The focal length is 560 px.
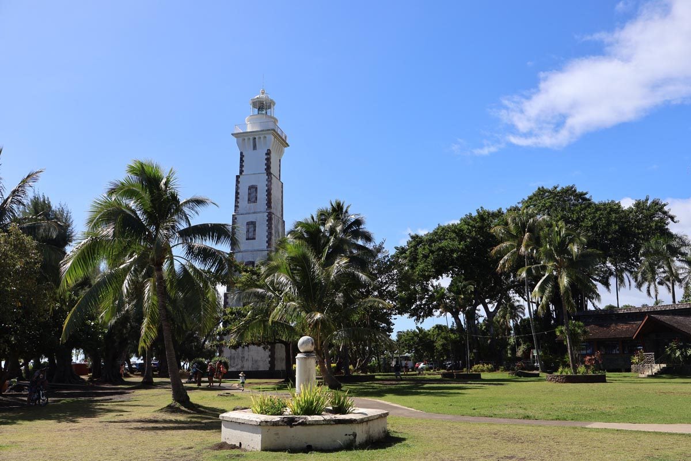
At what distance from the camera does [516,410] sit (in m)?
15.9

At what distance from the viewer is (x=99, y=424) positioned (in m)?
14.6

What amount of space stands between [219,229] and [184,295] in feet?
8.02

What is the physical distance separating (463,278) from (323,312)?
74.4 feet

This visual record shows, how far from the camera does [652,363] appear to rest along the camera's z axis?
3528 centimetres

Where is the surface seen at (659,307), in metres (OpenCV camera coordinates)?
(23.85, 5.85, 42.72)

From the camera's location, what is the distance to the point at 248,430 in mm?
9914

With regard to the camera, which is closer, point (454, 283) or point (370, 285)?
point (370, 285)

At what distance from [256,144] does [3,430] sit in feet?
120

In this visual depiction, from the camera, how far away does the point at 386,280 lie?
38.8m

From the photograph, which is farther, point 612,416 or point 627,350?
point 627,350

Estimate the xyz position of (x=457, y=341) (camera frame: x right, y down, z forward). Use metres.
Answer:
(10.04, 9.94, 50.38)

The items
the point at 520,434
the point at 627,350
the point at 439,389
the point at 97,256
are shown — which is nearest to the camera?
the point at 520,434

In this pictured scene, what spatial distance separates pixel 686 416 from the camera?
516 inches

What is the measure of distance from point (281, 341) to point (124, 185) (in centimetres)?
1694

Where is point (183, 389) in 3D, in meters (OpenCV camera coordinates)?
(-5.30, 5.19, 18.36)

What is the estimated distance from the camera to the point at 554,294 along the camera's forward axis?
48.8m

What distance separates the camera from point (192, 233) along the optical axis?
17844mm

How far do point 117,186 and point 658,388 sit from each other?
2218 cm

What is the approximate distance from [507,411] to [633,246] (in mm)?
41576

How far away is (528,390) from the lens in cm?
2352

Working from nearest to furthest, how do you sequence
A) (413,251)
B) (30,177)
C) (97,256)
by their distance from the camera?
1. (97,256)
2. (30,177)
3. (413,251)

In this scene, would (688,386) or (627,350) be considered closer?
(688,386)
